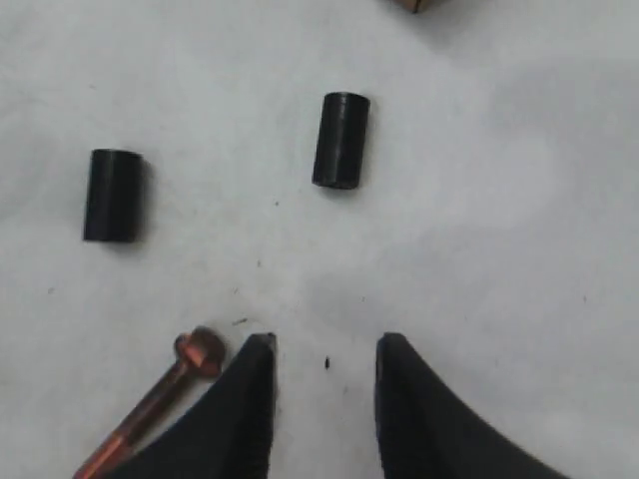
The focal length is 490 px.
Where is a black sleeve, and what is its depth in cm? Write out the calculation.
Position in the image: (339, 139)
Edge pixels: (334, 187), (348, 93)
Span in the image = √((348 - 334)² + (187 - 93)²) = 95 px
Actual span ≈ 3.7 cm
Distance = focal length × actual span / span in the image = 490 × 3.7 / 95 = 19.1 cm
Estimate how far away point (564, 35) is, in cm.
20.4
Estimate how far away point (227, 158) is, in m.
0.21
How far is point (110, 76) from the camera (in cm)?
21.3
